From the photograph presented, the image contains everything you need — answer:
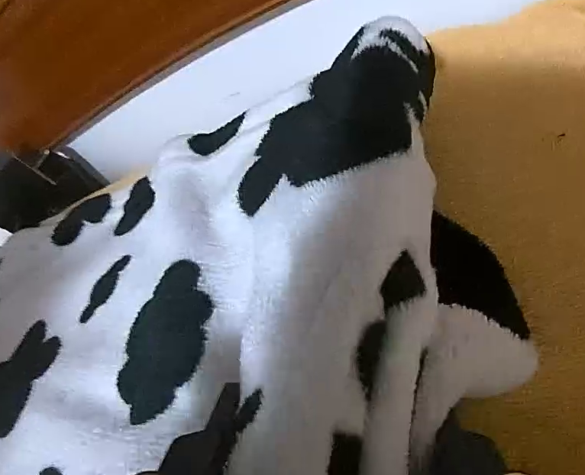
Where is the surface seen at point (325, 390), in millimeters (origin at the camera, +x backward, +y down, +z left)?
(-93, 31, -7)

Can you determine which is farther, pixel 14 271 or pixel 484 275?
pixel 14 271

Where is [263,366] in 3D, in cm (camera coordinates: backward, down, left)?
(-9.8, 2.7, 0.6)

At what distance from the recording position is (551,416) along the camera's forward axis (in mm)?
101

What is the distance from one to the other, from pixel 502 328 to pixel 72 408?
158 millimetres

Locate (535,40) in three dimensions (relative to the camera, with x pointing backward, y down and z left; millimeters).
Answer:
(-178, -90, -106)

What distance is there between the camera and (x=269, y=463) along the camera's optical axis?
86mm

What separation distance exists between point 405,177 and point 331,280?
35 mm

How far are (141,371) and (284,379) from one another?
81 mm

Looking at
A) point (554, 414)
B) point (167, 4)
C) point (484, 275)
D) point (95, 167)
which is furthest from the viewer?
point (95, 167)

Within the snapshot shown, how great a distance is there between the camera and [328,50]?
243 millimetres

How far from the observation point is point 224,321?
14.5 centimetres

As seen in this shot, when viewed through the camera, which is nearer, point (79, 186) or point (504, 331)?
point (504, 331)

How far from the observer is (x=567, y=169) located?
0.138 meters

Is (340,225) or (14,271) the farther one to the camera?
(14,271)

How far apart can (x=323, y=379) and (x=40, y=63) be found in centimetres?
29.3

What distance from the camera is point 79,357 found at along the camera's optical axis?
0.183 m

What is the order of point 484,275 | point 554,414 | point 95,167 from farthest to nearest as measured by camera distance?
point 95,167 → point 484,275 → point 554,414

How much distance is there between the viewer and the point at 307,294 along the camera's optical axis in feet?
0.333

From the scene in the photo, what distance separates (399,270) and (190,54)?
8.22 inches

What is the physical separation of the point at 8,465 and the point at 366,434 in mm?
179

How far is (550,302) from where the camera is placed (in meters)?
0.119

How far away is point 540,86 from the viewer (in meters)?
0.164
